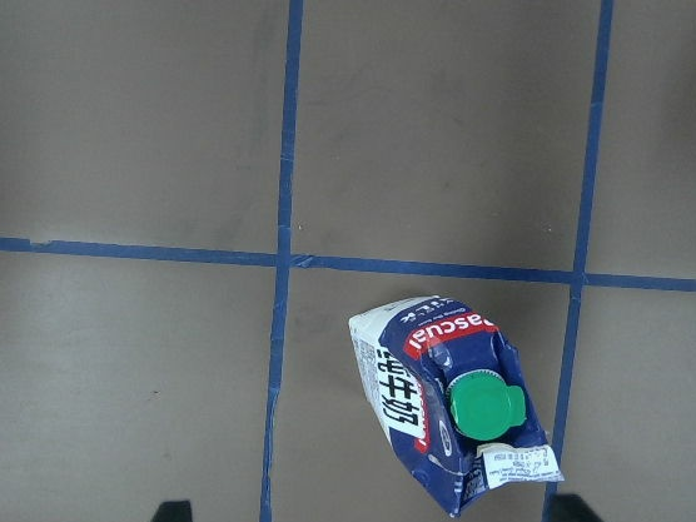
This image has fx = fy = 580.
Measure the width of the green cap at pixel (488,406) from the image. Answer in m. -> Somewhere near 0.035 metres.
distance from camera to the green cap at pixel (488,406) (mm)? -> The green cap at pixel (488,406) sits about 270 millimetres away.
